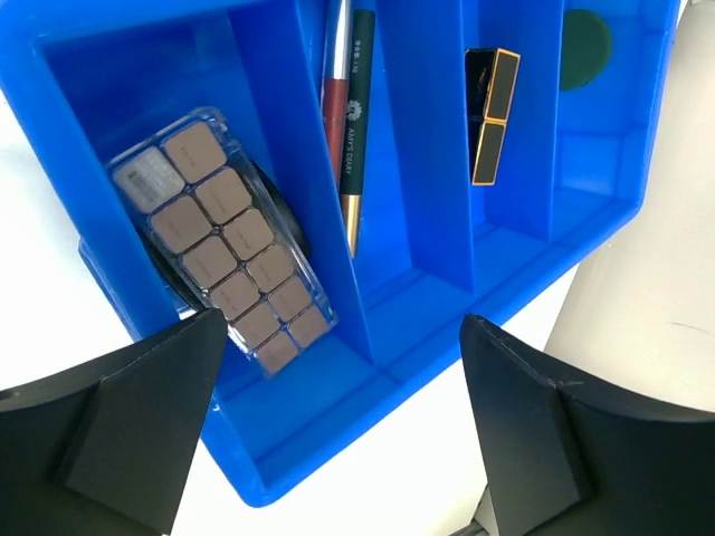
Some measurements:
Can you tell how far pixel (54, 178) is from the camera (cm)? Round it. Pixel (54, 178) sits about 11 centimeters away.
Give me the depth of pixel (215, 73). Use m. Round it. Roughly 0.19 meters.
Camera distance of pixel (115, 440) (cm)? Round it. About 9 centimeters from the camera.
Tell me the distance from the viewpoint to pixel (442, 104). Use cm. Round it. Around 22 centimeters.
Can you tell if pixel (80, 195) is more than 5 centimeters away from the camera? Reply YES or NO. YES.
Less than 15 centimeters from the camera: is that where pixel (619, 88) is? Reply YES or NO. NO.
